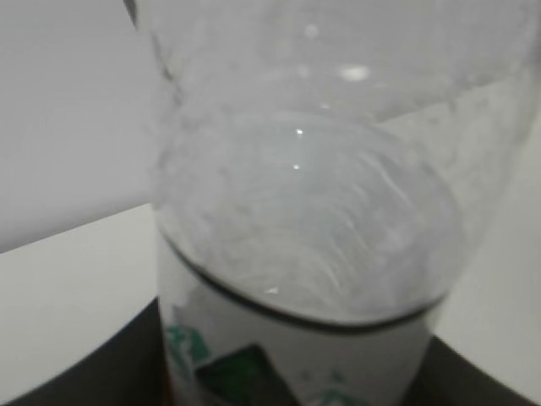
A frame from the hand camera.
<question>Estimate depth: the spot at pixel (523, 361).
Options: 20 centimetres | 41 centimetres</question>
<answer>20 centimetres</answer>
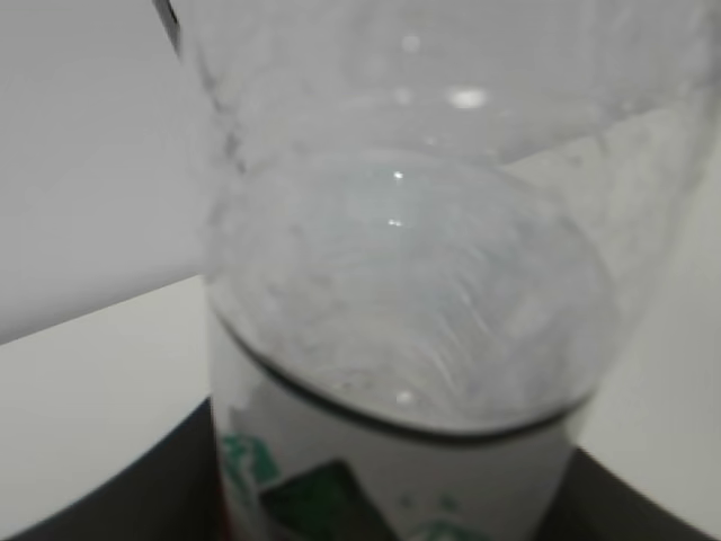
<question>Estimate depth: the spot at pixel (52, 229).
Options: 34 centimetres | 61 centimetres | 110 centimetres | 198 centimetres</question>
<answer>34 centimetres</answer>
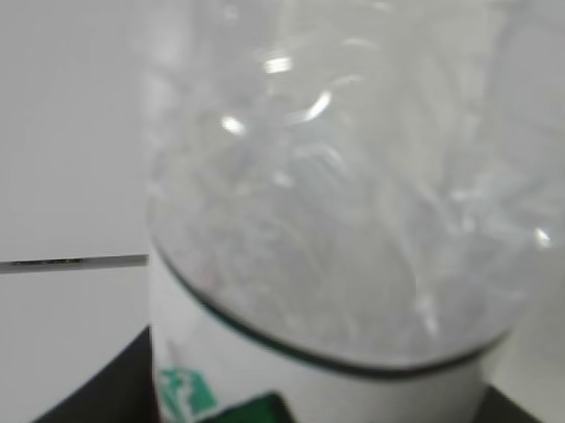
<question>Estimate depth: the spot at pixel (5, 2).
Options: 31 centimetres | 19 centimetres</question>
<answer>31 centimetres</answer>
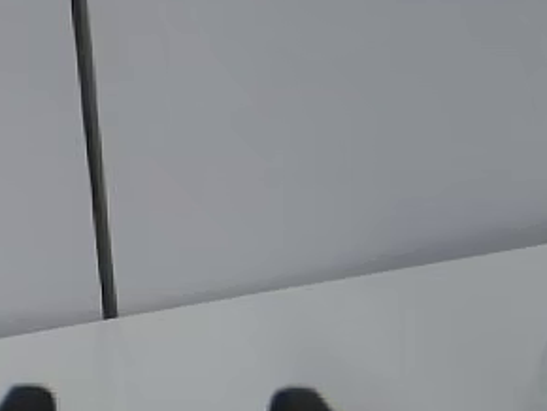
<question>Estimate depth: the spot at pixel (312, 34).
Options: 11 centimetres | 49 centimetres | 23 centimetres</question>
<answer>49 centimetres</answer>
